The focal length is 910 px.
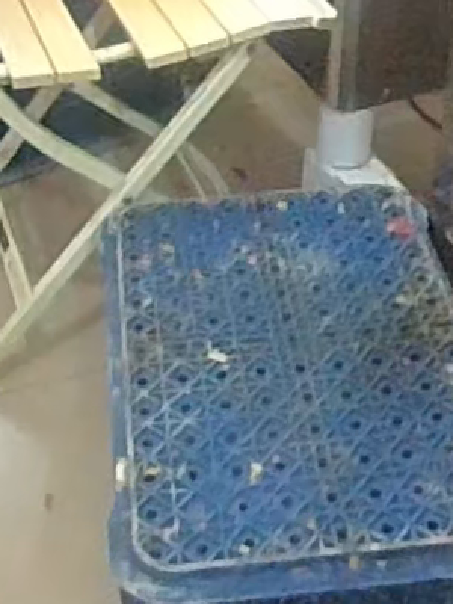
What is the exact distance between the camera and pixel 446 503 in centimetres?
71.6

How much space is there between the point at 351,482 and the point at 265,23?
54.5cm

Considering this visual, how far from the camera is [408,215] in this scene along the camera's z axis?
1007 mm

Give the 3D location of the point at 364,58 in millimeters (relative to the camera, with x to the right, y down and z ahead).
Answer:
(175, -309, 1164)

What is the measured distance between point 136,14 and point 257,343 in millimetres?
444

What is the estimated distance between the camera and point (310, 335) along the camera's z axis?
86.1cm

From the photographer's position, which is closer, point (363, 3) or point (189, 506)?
point (189, 506)

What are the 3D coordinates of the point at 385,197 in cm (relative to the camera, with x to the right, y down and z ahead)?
(17.9, -11.8, 102.9)

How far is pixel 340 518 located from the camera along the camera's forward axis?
2.314ft

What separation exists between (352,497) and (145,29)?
0.587m

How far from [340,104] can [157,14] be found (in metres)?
0.283

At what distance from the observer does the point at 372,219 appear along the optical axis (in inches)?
39.26

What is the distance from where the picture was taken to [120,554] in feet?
2.261

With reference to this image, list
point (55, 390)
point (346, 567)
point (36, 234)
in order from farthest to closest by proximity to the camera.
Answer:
point (36, 234), point (55, 390), point (346, 567)

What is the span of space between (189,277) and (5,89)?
1.008 feet

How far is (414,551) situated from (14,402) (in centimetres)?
68.3

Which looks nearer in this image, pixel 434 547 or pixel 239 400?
pixel 434 547

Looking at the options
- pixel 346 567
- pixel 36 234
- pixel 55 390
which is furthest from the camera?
pixel 36 234

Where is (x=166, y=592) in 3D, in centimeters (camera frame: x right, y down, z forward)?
(-4.5, 21.8, 67.6)

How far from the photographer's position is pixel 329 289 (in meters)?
0.907

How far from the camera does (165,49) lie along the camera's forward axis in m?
0.999

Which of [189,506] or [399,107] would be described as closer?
[189,506]

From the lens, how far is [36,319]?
4.138 ft
